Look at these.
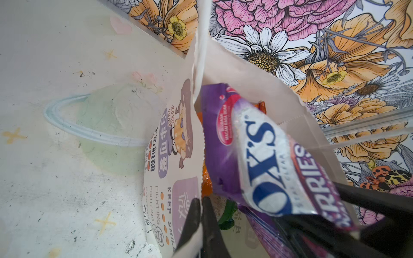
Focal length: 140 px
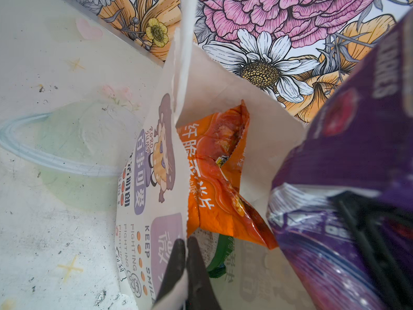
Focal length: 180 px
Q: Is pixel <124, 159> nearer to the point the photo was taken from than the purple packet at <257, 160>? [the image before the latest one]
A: Nope.
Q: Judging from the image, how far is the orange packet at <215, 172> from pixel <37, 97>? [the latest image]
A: ~0.316 m.
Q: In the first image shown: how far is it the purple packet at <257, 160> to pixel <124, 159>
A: ~0.274 m.
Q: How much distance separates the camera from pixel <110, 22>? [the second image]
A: ~0.398 m.
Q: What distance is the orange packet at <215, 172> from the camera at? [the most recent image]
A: ~0.153 m.
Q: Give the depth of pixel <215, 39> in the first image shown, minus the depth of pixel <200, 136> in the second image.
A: 0.284 m.
